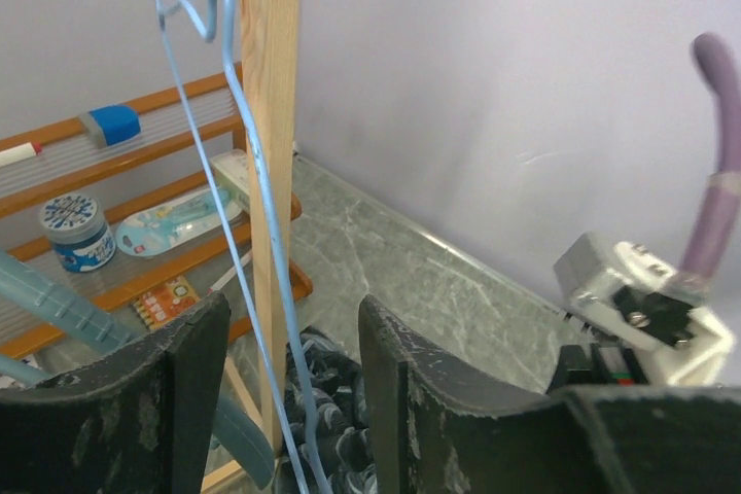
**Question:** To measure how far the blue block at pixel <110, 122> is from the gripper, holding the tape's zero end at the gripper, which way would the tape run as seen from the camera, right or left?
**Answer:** left

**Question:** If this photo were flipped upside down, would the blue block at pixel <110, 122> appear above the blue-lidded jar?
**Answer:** no

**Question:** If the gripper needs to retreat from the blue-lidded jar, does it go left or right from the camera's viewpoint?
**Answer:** right

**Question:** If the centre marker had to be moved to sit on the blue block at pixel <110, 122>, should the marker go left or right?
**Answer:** left

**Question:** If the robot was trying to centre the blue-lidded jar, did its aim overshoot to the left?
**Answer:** no

